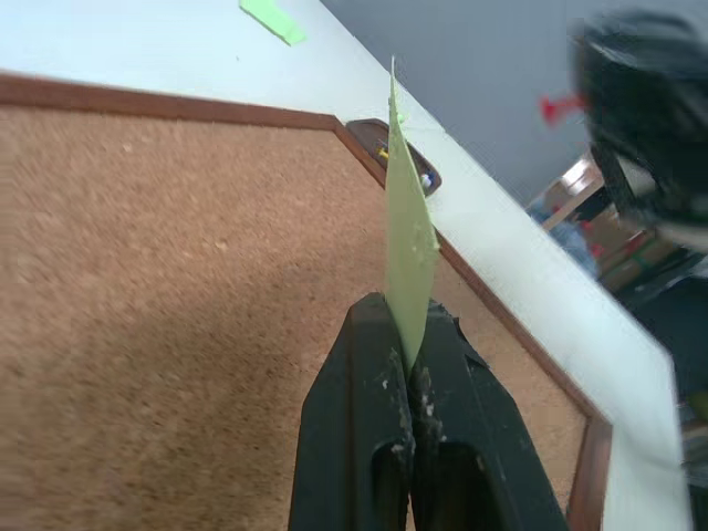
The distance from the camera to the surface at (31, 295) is 12.3 centimeters.
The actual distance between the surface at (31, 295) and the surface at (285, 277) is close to 9.3 centimeters.
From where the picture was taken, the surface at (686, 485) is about 30.1 centimeters away.
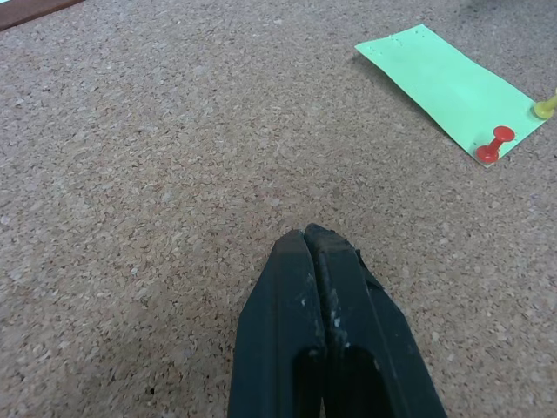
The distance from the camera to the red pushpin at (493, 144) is 12.2 centimeters.
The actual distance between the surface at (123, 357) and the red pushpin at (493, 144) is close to 13.7 centimeters.
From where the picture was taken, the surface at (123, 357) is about 8.8 centimeters away.
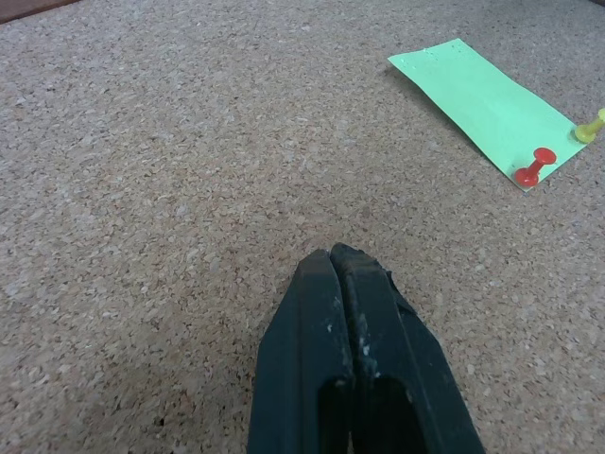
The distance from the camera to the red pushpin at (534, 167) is 12.5 centimeters.
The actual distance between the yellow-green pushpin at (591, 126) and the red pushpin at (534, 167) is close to 4.5 centimeters.
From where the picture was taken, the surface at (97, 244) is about 10.4 centimeters away.
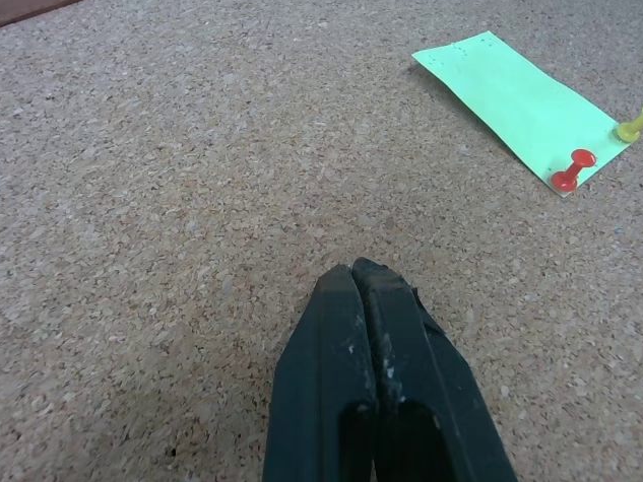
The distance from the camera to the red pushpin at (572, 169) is 12.4 centimeters.
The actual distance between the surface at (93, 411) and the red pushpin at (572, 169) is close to 14.5 centimeters.
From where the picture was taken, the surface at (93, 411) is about 8.6 centimeters away.
